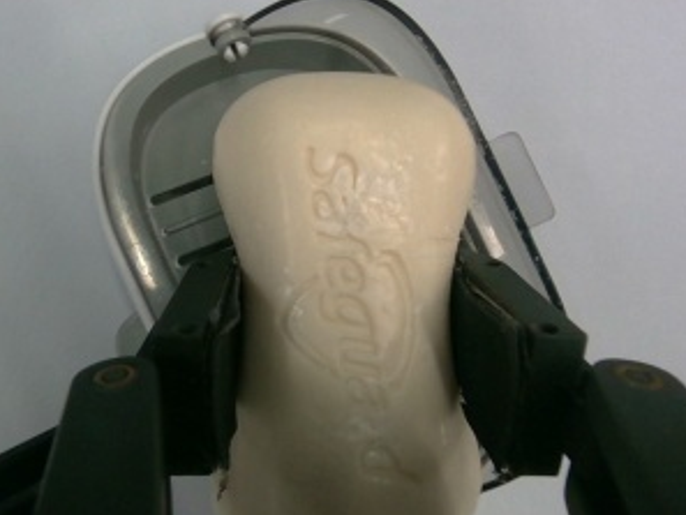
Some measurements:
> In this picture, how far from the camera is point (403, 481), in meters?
It's about 0.083 m away.
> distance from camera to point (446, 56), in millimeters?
Maybe 182 mm.
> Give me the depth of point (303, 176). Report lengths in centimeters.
The depth is 8.3 cm.
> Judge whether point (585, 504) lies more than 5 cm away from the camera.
Yes
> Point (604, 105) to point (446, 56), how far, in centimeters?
Looks like 6.3 cm.
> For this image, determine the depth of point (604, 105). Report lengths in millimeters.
Approximately 194 mm.
